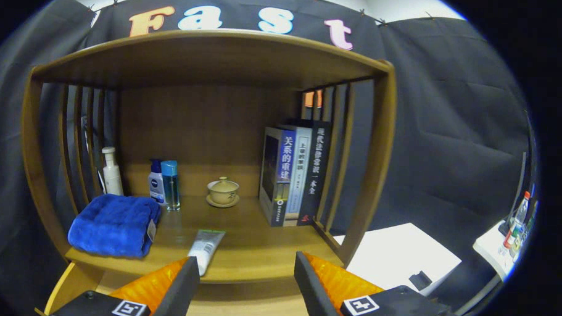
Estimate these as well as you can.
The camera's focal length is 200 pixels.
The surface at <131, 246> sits 23 cm from the camera.
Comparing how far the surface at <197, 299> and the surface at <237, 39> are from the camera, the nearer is the surface at <237, 39>.
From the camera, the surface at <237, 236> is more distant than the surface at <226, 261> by 9 cm.
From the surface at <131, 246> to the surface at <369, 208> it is 38 cm.
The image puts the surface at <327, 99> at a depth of 44 cm.
